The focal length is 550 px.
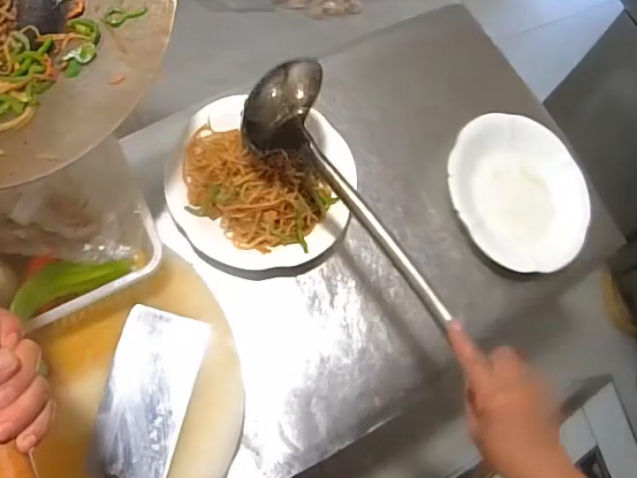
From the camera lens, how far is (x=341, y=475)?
4.608ft

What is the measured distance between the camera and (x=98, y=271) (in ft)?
1.864

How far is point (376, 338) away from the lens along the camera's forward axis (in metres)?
0.680

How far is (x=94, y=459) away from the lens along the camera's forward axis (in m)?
0.550

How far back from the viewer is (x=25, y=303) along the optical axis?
20.56 inches

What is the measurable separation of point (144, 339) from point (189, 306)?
2.58 inches

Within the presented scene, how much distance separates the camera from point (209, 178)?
2.154 feet

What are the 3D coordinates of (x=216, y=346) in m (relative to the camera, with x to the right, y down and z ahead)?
(-0.115, 0.122, 0.604)

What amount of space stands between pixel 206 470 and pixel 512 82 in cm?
75.8

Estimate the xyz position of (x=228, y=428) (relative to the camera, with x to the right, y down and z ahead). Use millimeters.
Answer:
(-98, 217, 588)

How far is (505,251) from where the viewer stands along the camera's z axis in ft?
2.337

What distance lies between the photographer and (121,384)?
573 millimetres

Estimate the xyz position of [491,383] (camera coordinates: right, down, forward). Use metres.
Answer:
(0.156, 0.125, 0.452)

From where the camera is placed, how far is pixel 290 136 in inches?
21.83

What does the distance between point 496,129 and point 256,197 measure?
0.380 metres
